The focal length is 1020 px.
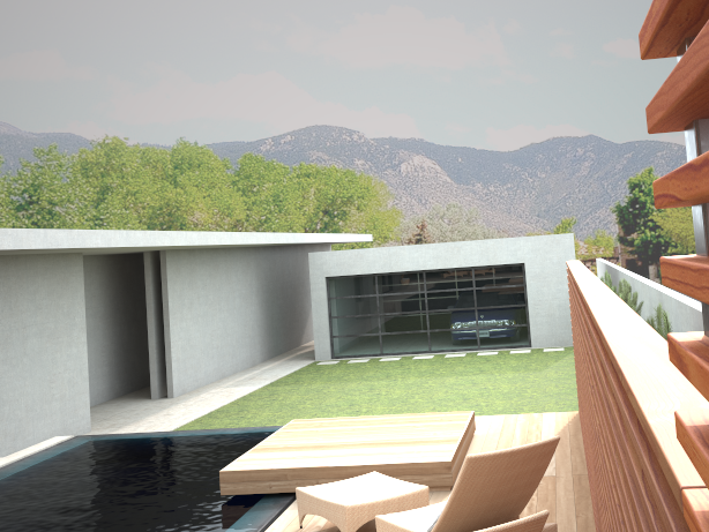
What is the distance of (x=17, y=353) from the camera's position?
15.2 meters

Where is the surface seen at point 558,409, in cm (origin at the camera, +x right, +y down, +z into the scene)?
(316, 220, 1595)

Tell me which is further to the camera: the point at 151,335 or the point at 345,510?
the point at 151,335

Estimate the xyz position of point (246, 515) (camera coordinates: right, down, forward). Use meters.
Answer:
(-0.86, 1.98, 8.45)

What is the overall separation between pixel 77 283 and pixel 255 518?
980 centimetres

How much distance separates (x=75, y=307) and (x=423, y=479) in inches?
389

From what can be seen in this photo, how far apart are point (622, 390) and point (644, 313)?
16.8 m

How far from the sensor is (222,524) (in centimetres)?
822

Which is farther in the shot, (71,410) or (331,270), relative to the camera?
(331,270)

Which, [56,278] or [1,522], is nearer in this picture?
[1,522]

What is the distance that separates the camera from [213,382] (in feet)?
76.8

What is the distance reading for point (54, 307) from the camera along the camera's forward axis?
16.4 meters

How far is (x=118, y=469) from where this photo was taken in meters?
10.8

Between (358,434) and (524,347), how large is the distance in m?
16.1

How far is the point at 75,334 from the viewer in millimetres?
17030

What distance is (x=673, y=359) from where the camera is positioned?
1.10 meters

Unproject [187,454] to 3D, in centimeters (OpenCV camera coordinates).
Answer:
(-179, 201, 1133)

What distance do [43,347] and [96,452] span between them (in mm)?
4564

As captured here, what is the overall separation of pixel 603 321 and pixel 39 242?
10.7 metres

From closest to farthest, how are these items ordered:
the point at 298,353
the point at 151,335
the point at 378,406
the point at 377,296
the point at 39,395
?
1. the point at 39,395
2. the point at 378,406
3. the point at 151,335
4. the point at 377,296
5. the point at 298,353

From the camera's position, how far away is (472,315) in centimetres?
2599

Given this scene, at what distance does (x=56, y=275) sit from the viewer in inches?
648

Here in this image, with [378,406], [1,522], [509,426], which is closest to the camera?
[1,522]
